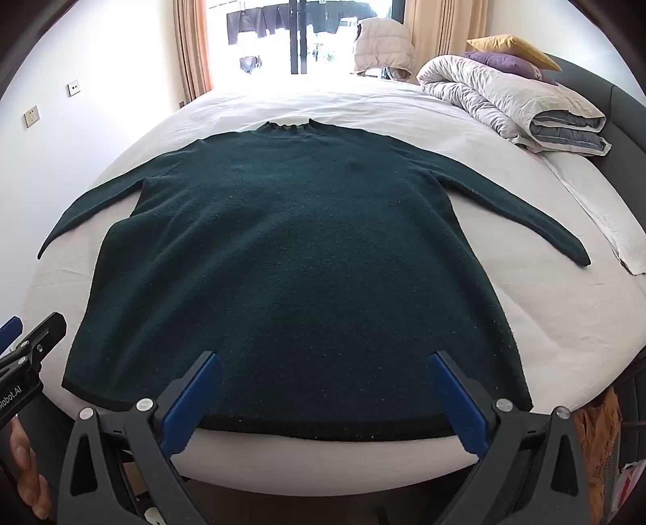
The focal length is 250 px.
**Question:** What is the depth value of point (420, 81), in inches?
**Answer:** 38.7 inches.

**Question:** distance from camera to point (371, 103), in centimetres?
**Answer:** 63.9 centimetres.

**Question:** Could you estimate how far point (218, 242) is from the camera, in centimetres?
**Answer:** 21.1 centimetres.

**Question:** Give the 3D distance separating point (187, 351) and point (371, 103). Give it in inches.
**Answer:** 32.7 inches.

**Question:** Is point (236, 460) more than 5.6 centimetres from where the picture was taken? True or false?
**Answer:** True.

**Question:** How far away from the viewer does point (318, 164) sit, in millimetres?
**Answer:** 307 millimetres.

